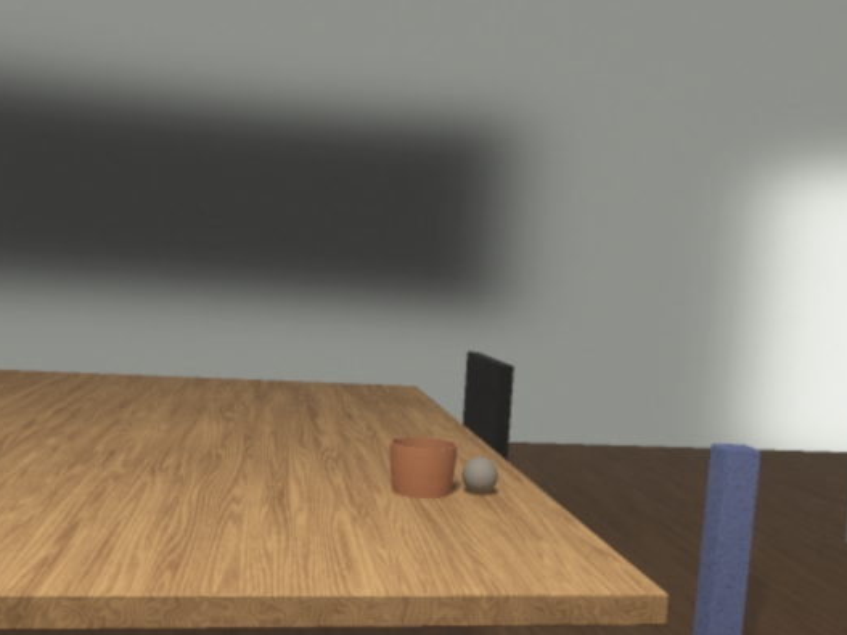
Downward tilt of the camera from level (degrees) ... 2
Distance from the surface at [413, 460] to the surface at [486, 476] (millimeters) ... 97
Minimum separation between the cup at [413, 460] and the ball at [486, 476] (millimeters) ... 11
